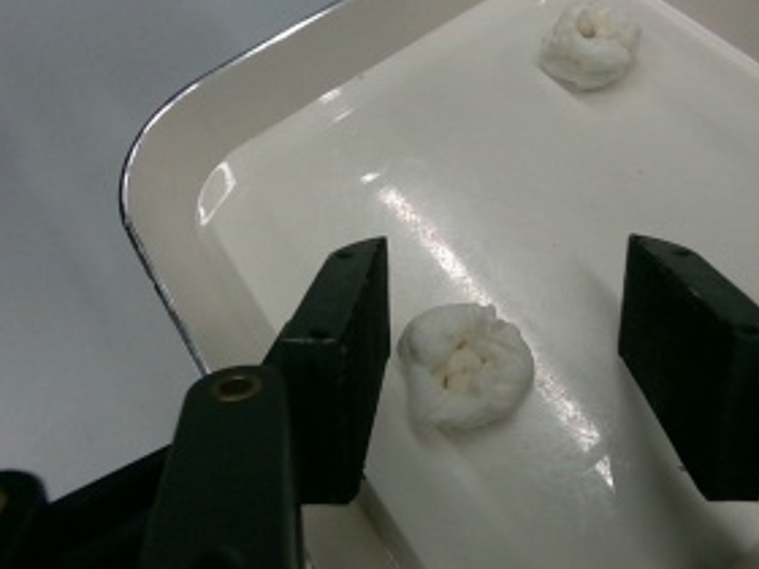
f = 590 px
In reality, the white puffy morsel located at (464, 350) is 2 centimetres wide.
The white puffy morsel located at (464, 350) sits 11 centimetres from the camera.
